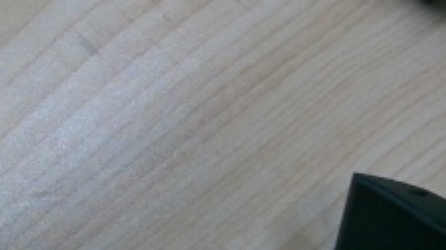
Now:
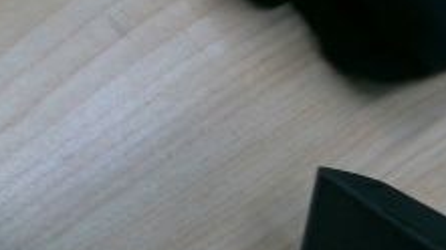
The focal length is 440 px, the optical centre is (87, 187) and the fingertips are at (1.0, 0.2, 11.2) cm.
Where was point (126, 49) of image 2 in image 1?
[97, 68]
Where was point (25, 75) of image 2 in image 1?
out of view
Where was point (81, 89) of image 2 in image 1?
[52, 116]
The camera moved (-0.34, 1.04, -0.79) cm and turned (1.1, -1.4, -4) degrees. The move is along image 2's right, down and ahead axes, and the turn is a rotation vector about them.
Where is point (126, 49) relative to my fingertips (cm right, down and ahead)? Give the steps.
Match in image 1: (97, 68)
Lens distortion: small
Without the rotation = (97, 68) rotated by (-1.1, 1.4, 4) degrees = (116, 78)
Parallax in y = 78 - 49 = 29 px
Pixels from centre = 78 - 187 = -109 px
Depth = (focal length * move down - pixels from centre * move ahead) / parallax = (440 * 1.04 - (-109) * (-0.79)) / 29 = (457.6 - 86.11) / 29 = 371.49 / 29 = 12.8 cm
Right of the camera = (x - centre x) * depth / focal length = (126 - 87) * 12.8 / 440 = 1.1 cm
Down from the camera = (y - centre y) * depth / focal length = (49 - 187) * 12.8 / 440 = -4.0 cm
From the fingertips = (right, down, depth) - fingertips = (1.1, -4.0, 12.8) - (1.0, 0.2, 11.2) = (0.1, -4.2, 1.6) cm
Would the fingertips close on that exact spot? no
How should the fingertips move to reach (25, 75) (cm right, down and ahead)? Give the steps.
Match in image 1: out of view, so can't triangulate
Depth by eye ≈ 12.2 cm
Right of the camera = (x - centre x) * depth / focal length = (25 - 87) * 12.2 / 440 = -1.7 cm
Down from the camera = (y - centre y) * depth / focal length = (75 - 187) * 12.2 / 440 = -3.1 cm
From the fingertips = (right, down, depth) - fingertips = (-1.7, -3.1, 12.2) - (1.0, 0.2, 11.2) = (-2.7, -3.3, 1.0) cm
Would the fingertips close on that exact spot? no
